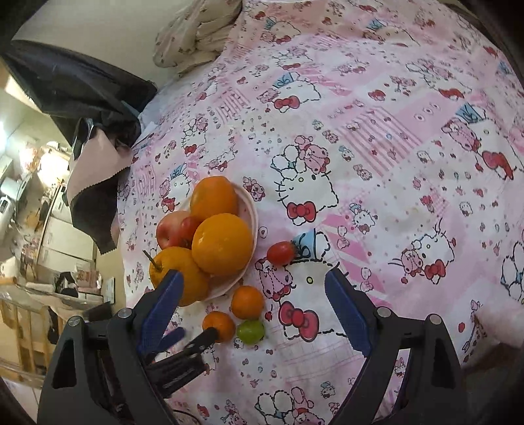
In top-left-origin pixel coordinates, would checking whether the y of the cherry tomato at x=281, y=253 exceeds the y of the green fruit at x=252, y=331 return true?
Answer:
no
If the picture were mirrored horizontally, on which side of the cherry tomato at x=281, y=253 would the red apple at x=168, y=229 show up, left or right?
Answer:
right
A point further along the ray from the green fruit at x=252, y=331 past the red apple lies on which side of the red apple, right or left?
Answer:
left
